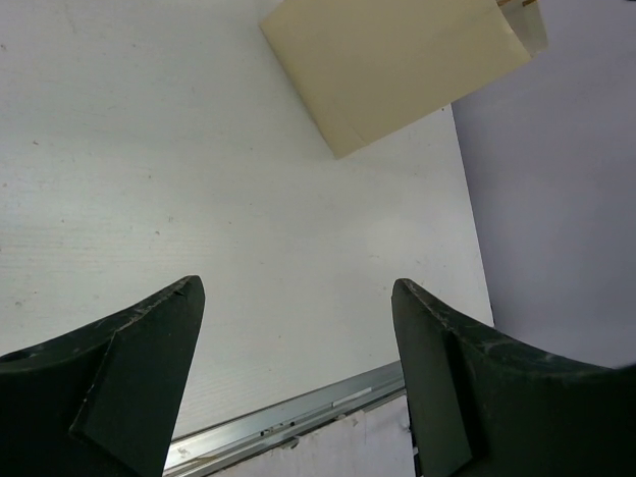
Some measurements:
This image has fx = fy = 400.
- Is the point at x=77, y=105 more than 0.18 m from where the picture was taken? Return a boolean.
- true
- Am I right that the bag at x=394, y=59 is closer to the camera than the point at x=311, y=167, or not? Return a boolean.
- true
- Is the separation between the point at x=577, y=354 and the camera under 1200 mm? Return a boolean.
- true
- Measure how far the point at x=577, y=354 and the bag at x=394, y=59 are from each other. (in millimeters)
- 662 mm
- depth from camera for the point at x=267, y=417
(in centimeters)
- 42.5 cm
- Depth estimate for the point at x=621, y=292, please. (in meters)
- 0.709 m
